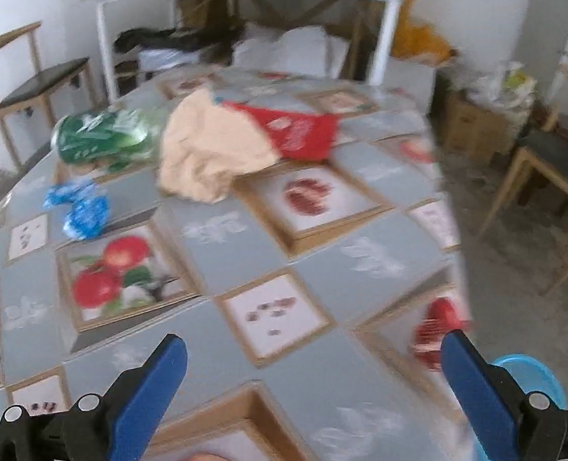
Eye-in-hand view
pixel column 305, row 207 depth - 32.0 cm
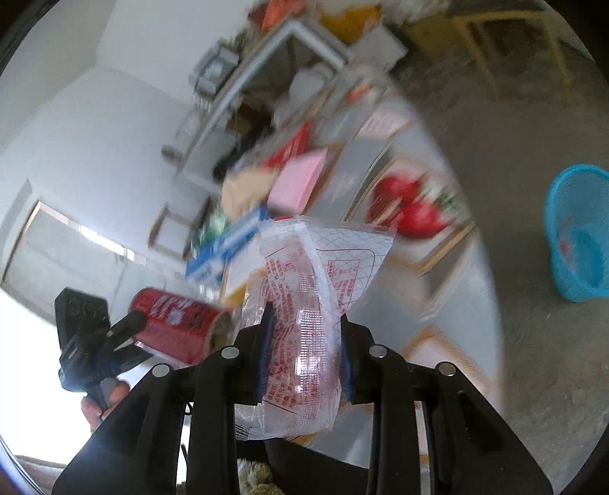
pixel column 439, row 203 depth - 16.4 cm
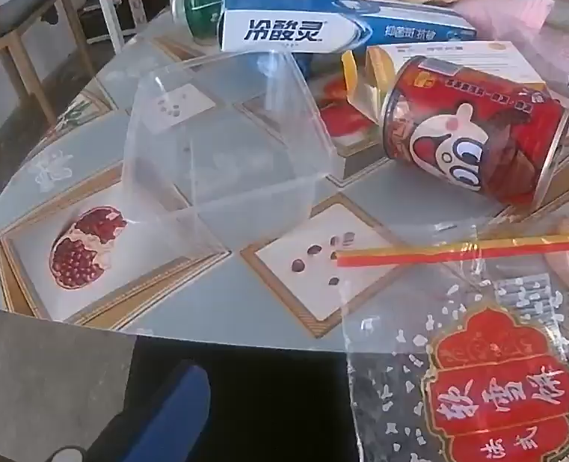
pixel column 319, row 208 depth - 28.6 cm
